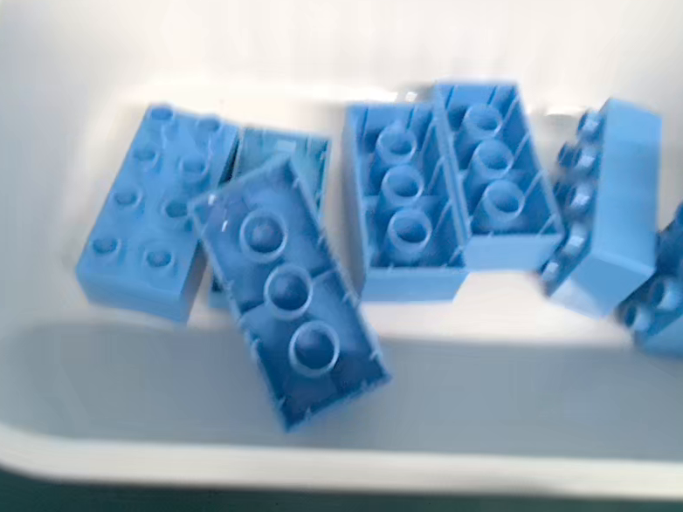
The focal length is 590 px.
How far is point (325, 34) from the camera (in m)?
0.211
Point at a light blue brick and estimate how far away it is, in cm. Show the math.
Position in the image: (599, 263)
Endpoints: (592, 315), (623, 102)
Apparent span = √((623 - 592)² + (315 - 102)²) = 215 px
True span ≈ 6.4 cm
Distance = focal length × true span / apparent span = 590 × 6.4 / 215 = 17.6 cm
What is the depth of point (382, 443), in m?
0.163
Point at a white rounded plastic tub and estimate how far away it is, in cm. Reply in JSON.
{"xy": [262, 12], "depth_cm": 20.4}
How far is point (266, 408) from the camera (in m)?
0.164
